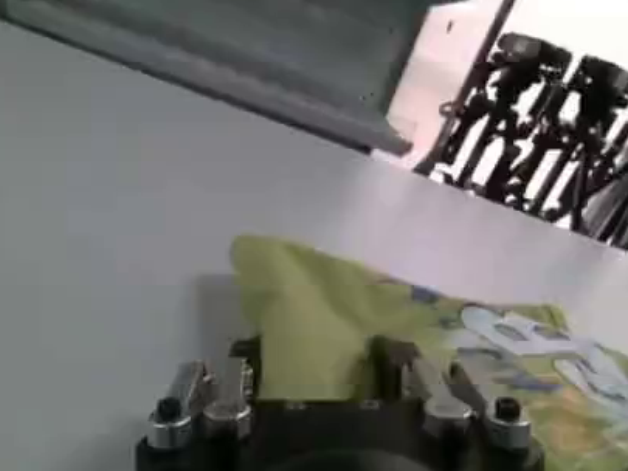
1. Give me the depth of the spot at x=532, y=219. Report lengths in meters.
Around 0.688 meters
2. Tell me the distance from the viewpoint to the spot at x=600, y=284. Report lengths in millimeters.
Around 554 millimeters
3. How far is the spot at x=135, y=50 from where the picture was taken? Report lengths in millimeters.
Around 1033 millimeters
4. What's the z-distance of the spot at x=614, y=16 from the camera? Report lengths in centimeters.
Around 170.4 centimeters
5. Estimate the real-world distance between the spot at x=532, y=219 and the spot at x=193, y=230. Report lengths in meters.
Around 0.528 meters
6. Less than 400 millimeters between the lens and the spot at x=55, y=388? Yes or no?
Yes
